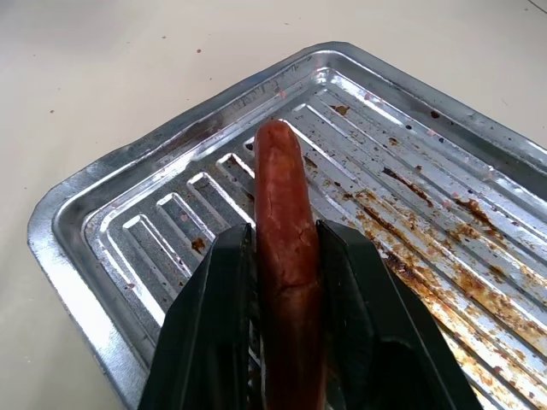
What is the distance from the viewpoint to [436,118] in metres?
0.133

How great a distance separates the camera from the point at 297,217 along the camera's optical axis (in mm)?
93

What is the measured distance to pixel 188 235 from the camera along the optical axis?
4.46 inches

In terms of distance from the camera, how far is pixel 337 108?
146 millimetres

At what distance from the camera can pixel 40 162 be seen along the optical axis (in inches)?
5.25

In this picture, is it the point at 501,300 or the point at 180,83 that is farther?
the point at 180,83

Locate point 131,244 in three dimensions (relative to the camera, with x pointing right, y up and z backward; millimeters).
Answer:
(-46, -13, -111)

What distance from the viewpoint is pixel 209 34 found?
18.4 centimetres

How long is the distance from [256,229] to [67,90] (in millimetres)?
126

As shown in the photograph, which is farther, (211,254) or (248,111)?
(248,111)

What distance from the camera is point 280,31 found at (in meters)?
0.186

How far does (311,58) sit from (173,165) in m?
0.078

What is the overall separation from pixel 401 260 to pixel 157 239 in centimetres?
8.1

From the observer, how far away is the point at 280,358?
0.076 m

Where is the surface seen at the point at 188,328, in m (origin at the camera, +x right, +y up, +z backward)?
(-0.015, -0.022, -0.061)

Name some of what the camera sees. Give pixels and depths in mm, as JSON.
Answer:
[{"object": "tray", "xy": [127, 223], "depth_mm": 115}, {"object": "sausage", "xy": [286, 247], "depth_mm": 86}]
